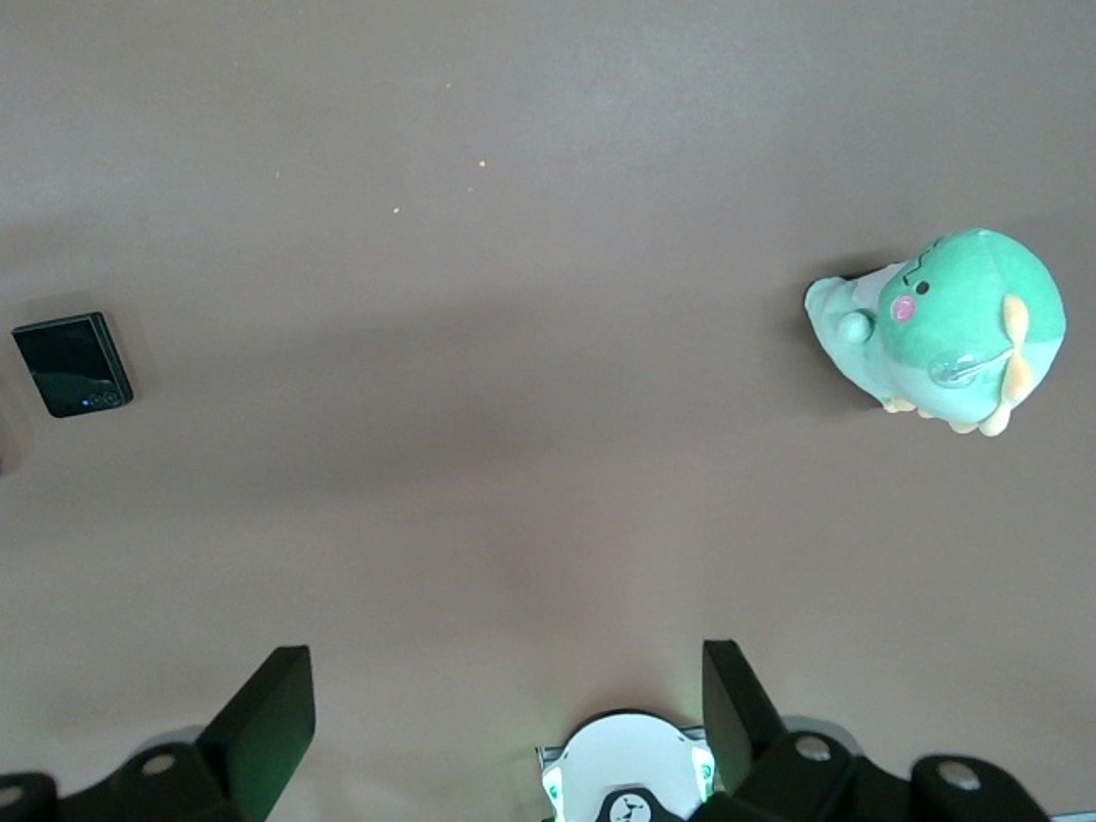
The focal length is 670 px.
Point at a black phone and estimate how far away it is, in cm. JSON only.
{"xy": [71, 351], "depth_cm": 56.4}
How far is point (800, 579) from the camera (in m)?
0.652
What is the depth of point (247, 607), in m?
0.663
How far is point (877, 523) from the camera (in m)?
0.633
